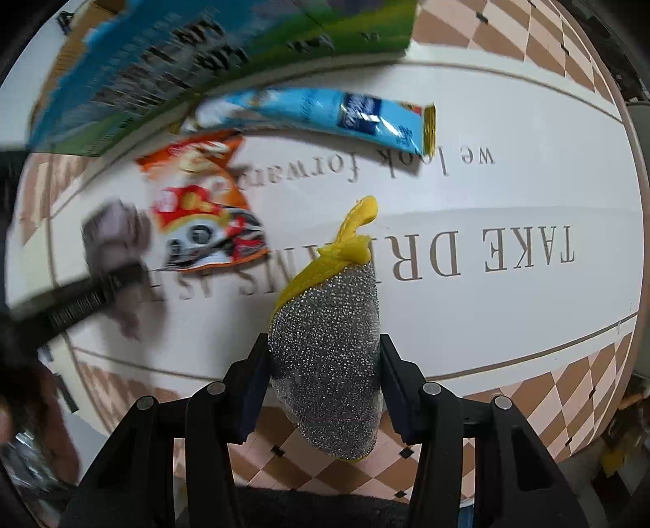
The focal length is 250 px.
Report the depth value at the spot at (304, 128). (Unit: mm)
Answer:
approximately 139 mm
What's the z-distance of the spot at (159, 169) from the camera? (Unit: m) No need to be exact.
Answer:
approximately 0.17 m
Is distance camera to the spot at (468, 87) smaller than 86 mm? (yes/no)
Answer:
no
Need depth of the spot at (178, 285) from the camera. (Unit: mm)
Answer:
approximately 186 mm
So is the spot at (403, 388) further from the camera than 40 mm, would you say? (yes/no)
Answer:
yes
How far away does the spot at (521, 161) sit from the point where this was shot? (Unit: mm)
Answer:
approximately 126 mm
